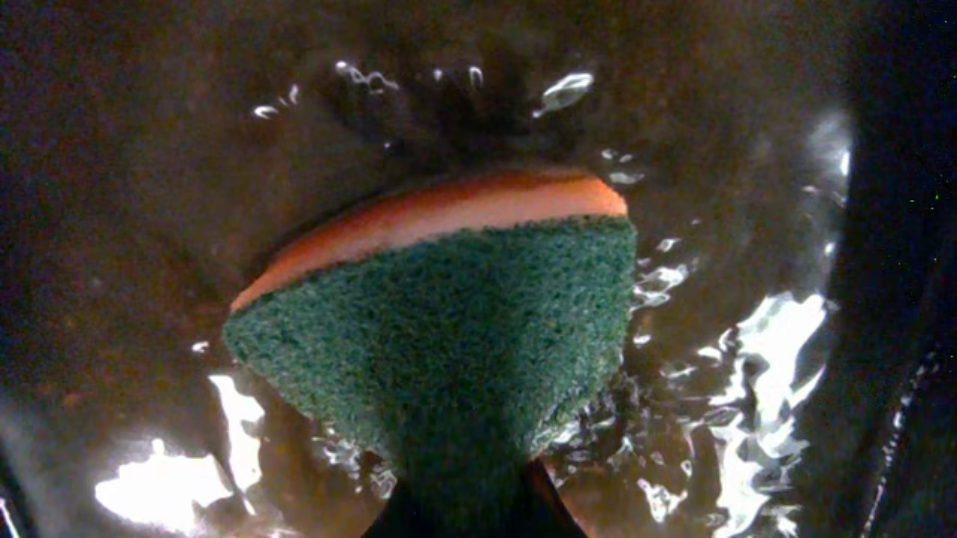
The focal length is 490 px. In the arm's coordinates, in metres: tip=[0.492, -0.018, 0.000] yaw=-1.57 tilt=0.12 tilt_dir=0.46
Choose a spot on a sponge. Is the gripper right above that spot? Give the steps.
Sponge: at (450, 344)
Where the gripper would land: (476, 419)
Gap right in the image ≈ -0.003 m
Gap up in the image ≈ 0.028 m
Image right, in the arm's axes = (cos(yaw), sin(yaw)) = (cos(-1.57), sin(-1.57)) = (0.001, -1.000)
Image up, in the arm's axes = (-sin(yaw), cos(yaw)) = (1.000, 0.001)
Move = gap right · image right + gap up · image up = -0.003 · (0.001, -1.000) + 0.028 · (1.000, 0.001) = (0.028, 0.003) m
Goal = tip + move = (0.492, -0.018) + (0.028, 0.003) = (0.520, -0.015) m
Distance to move = √(0.028² + 0.003²) = 0.028 m
Lined up (within 0.02 m)? 0.028 ≥ 0.02, so no
